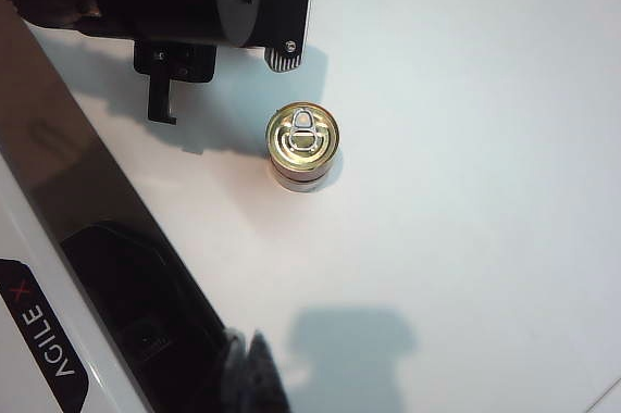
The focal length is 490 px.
- width of the can at <301, 130> in scene: 5 cm
